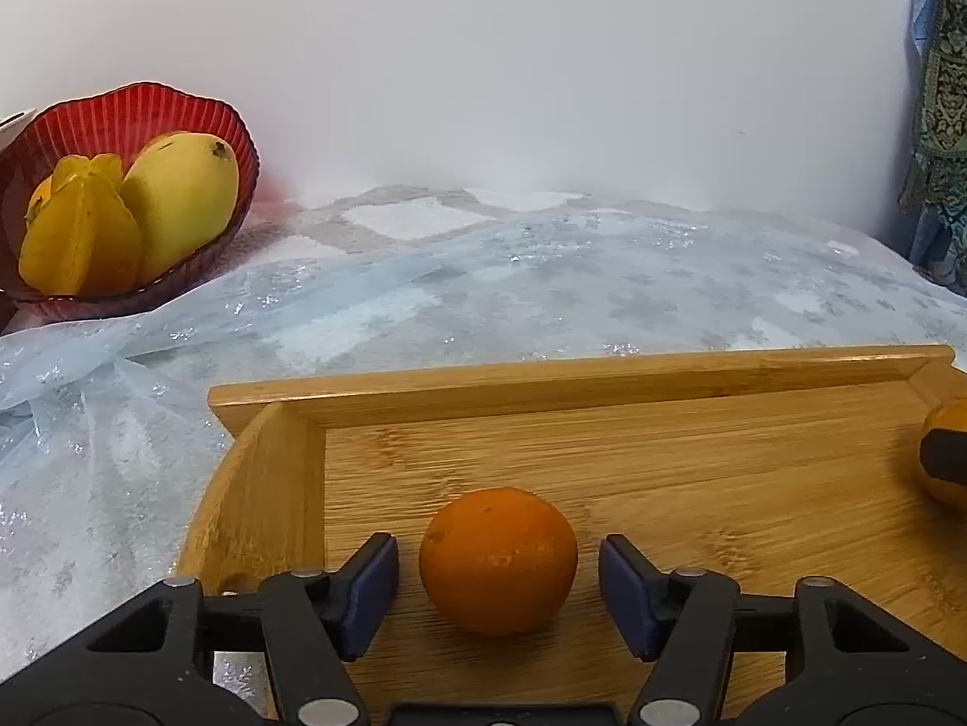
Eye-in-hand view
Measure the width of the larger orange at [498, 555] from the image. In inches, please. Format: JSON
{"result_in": 1.6}
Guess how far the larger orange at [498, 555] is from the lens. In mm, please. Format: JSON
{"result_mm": 137}
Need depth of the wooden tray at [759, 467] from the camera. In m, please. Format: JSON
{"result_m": 0.210}
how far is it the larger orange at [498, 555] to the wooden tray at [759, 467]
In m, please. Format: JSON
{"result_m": 0.124}
